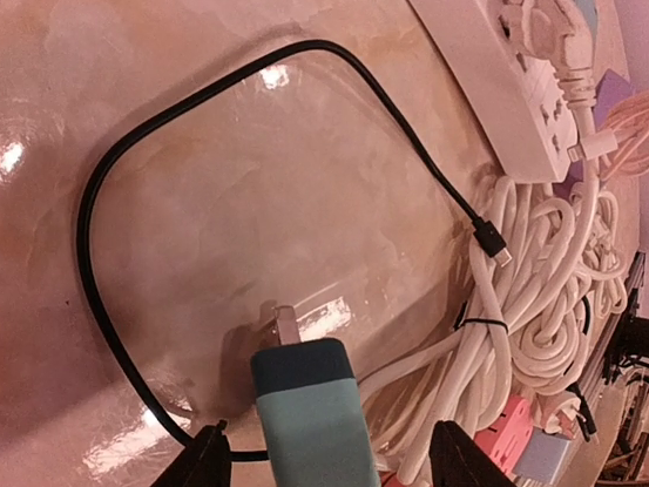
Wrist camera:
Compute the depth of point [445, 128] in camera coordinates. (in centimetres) 18.7
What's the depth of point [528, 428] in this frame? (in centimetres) 27.3
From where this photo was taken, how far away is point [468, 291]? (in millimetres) 214
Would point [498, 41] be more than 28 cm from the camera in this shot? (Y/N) N
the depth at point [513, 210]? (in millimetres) 214
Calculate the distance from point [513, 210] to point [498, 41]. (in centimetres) 9.7
